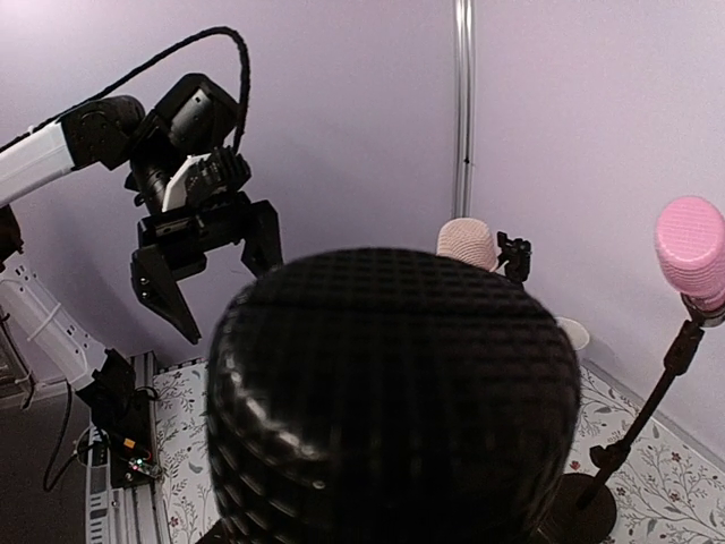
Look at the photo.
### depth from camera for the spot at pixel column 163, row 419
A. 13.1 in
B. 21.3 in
B

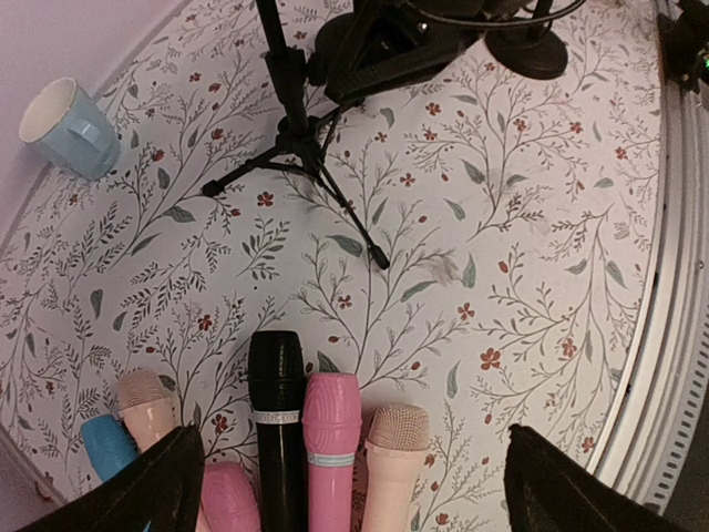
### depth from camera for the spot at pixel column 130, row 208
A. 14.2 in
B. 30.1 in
A

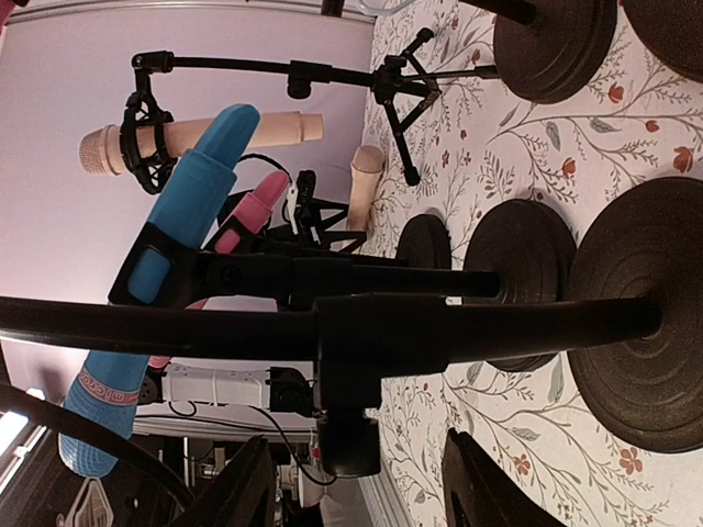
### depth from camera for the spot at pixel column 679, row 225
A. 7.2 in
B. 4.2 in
B

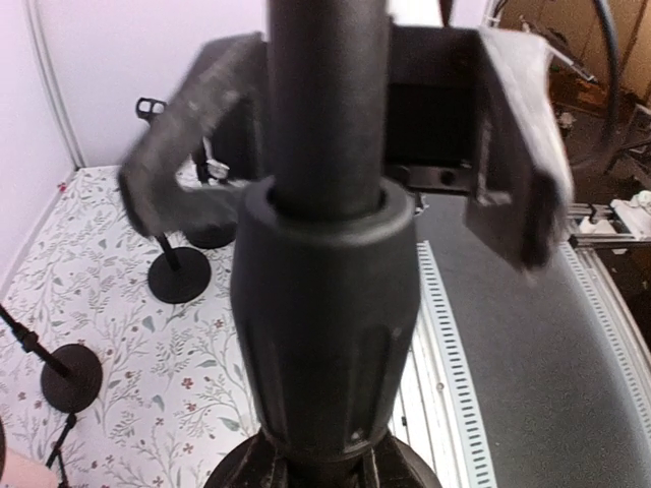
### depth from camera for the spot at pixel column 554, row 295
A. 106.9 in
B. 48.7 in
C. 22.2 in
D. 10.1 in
C

